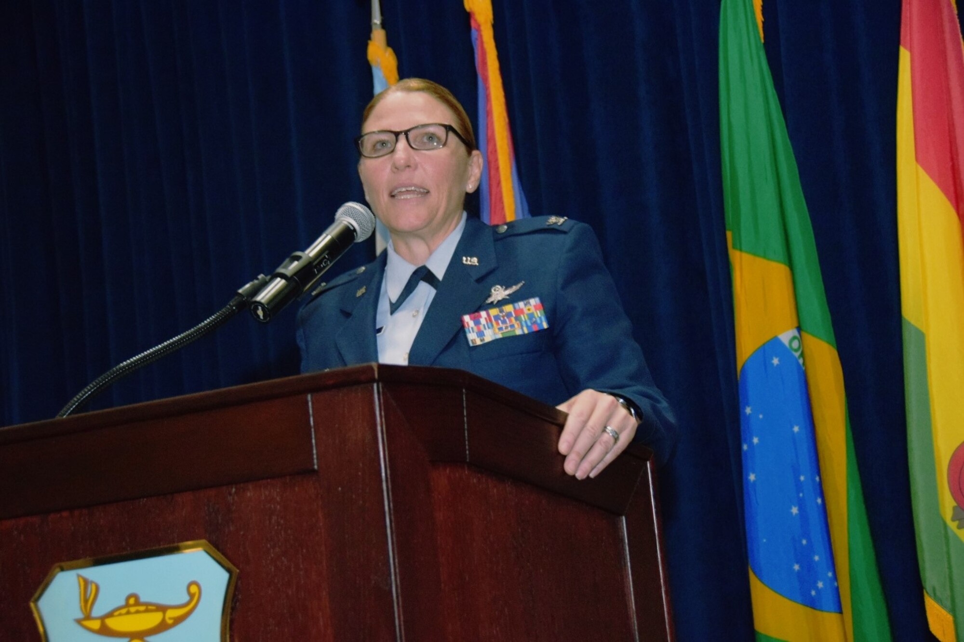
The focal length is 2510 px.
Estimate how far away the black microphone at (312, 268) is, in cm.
292.3
